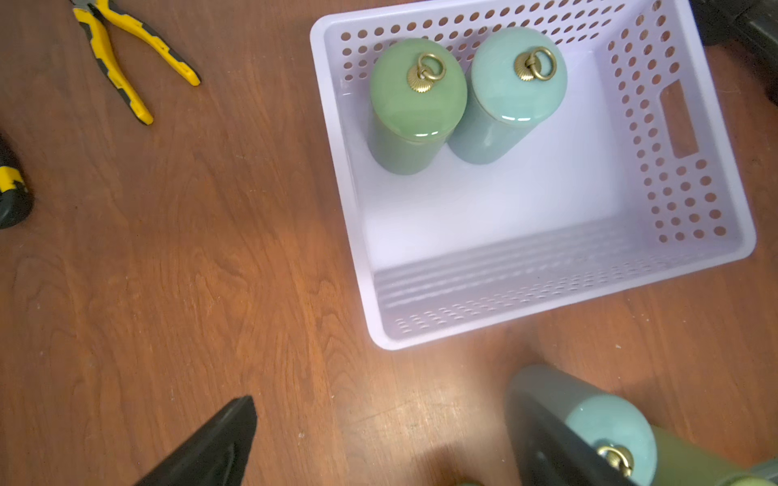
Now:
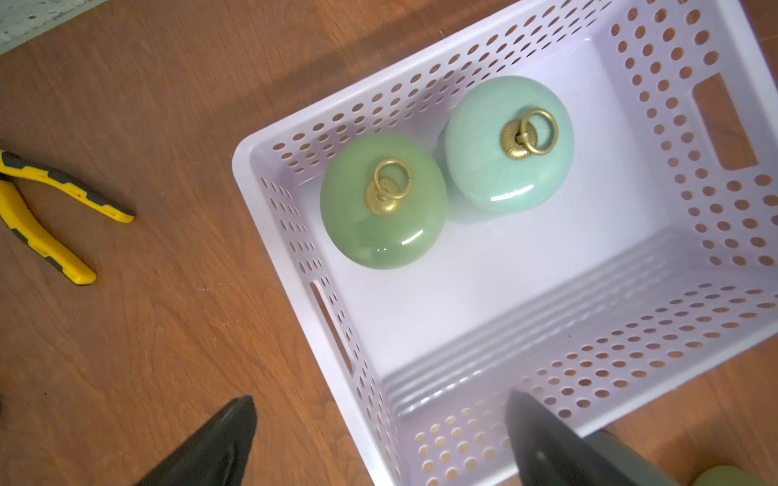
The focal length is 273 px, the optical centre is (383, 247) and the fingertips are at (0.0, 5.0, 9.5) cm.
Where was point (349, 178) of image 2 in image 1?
[398, 60]
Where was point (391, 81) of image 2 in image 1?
[441, 11]
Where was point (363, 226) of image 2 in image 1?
[401, 97]
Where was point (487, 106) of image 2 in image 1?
[508, 39]
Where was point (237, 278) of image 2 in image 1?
[272, 156]
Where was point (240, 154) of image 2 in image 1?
[319, 26]
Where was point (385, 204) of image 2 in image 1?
[421, 84]
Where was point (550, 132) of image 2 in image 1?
[550, 66]
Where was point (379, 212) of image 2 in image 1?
[415, 88]
